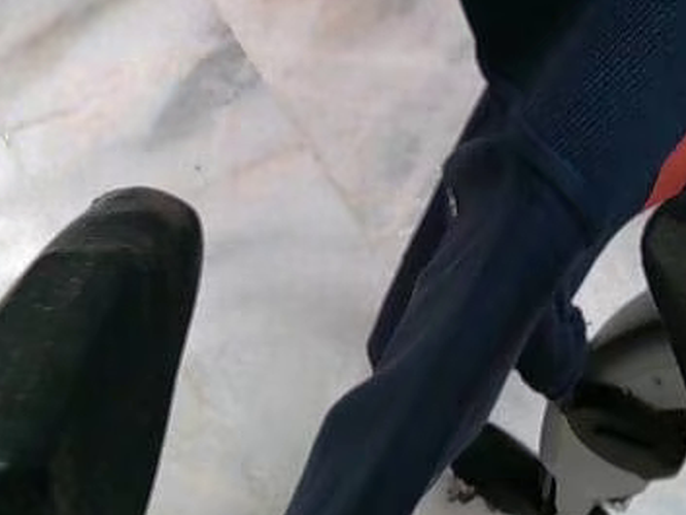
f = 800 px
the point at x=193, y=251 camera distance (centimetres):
9.1
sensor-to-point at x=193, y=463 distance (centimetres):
80.1
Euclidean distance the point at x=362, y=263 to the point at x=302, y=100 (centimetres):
23.0
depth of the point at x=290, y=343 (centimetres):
86.2
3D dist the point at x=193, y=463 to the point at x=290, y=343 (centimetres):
15.6
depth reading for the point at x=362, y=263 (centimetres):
91.1
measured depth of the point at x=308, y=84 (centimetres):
99.0
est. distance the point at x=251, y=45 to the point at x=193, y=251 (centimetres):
95.4
